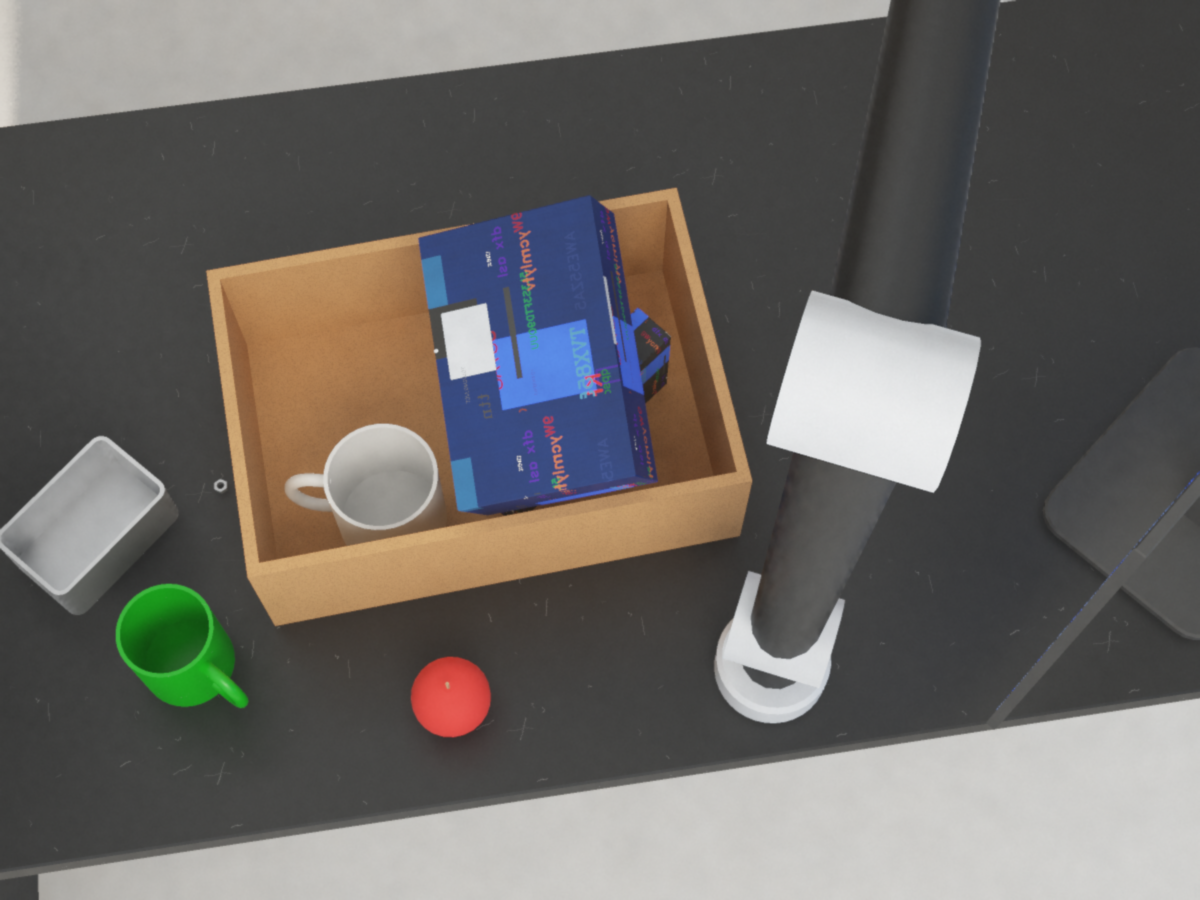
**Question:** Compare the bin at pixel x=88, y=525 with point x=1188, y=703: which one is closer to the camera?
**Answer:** The bin at pixel x=88, y=525 is closer.

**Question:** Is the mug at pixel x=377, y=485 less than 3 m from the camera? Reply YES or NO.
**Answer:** YES

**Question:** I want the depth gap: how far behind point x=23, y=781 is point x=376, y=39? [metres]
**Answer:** By about 1.10 m.

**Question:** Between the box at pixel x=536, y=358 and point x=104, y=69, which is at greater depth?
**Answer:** Point x=104, y=69.

